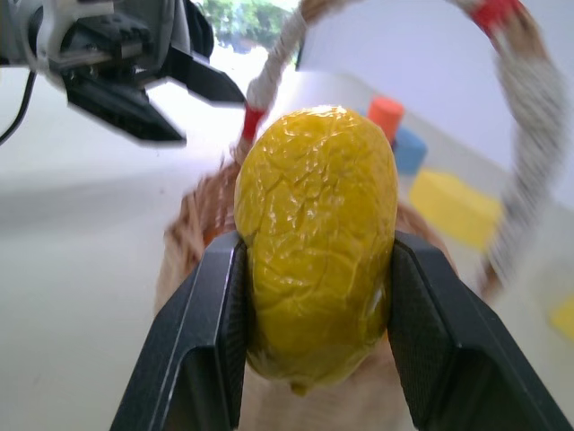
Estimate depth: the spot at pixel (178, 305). about 6.5 cm
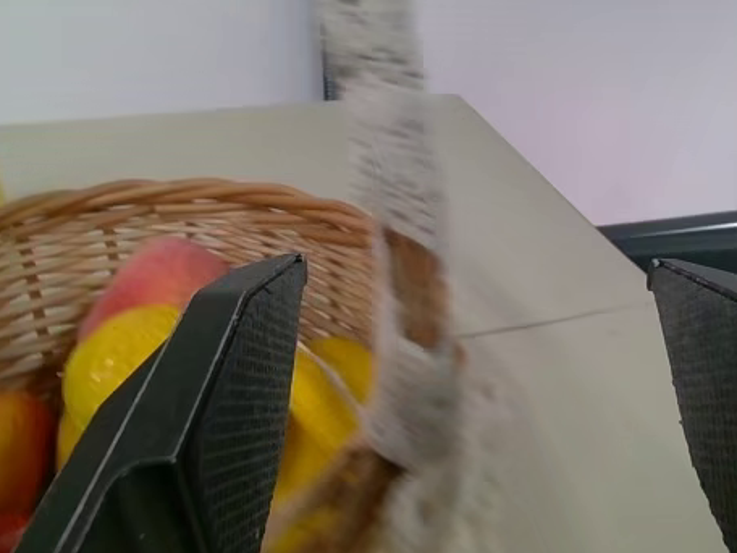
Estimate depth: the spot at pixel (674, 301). about 9.4 cm
